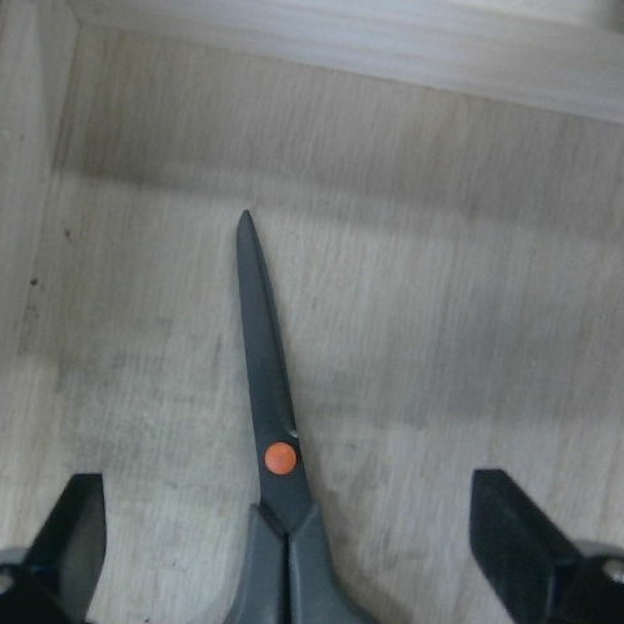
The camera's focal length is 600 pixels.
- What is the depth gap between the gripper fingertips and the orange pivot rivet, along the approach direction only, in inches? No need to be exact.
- about 1 inch
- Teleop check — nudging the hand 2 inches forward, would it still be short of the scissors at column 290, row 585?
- no
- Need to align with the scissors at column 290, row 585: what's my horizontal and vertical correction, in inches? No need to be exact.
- right 0 inches, down 1 inch
